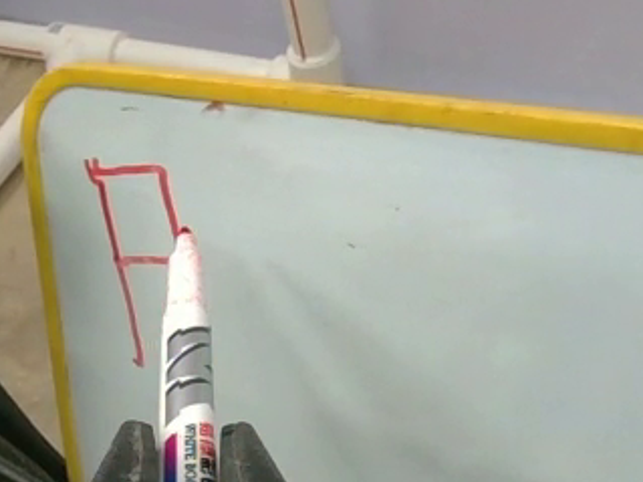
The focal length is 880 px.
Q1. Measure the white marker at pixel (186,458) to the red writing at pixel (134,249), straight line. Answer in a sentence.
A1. The distance is about 14 cm.

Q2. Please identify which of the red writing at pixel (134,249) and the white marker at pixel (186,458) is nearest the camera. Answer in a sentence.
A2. The closer one is the white marker.

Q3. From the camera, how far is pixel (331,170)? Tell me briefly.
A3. Maybe 23 cm.

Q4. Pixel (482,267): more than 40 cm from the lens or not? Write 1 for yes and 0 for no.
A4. 0

